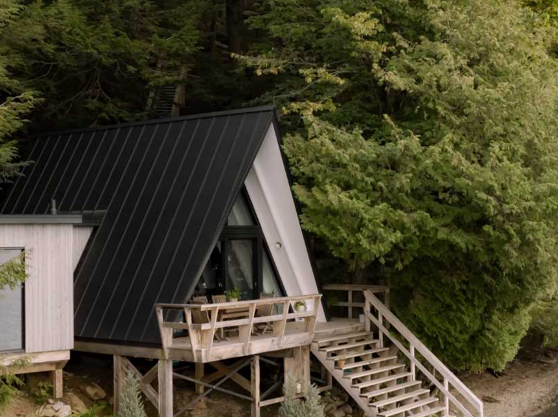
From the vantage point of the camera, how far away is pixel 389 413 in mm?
15878

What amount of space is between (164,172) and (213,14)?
14.6m

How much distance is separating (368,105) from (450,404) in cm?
763

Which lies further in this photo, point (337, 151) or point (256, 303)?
point (337, 151)

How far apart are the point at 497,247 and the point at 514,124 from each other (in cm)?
286

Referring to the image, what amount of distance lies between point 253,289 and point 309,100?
19.4 feet

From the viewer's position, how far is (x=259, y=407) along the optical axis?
1594 centimetres

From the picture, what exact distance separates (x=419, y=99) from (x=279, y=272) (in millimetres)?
5733

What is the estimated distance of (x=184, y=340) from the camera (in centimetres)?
1415

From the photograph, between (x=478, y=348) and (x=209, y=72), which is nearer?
(x=478, y=348)

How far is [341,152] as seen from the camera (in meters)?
17.4

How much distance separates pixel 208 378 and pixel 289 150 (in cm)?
520

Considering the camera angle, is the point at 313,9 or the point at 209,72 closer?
the point at 313,9

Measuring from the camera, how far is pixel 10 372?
12.7 meters

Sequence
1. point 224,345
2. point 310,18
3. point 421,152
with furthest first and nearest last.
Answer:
point 310,18
point 421,152
point 224,345

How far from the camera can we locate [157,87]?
1017 inches

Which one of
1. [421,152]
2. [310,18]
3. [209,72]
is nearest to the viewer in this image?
[421,152]

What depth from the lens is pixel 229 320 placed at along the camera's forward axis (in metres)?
14.4

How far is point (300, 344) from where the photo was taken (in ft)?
51.8

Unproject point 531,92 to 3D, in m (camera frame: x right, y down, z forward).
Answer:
(5.66, -2.60, 18.36)

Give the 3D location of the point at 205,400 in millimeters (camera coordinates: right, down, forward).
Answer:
(-1520, 3995, 17000)

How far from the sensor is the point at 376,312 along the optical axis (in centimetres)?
1888

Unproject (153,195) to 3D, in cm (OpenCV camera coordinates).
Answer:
(-244, -26, 1593)
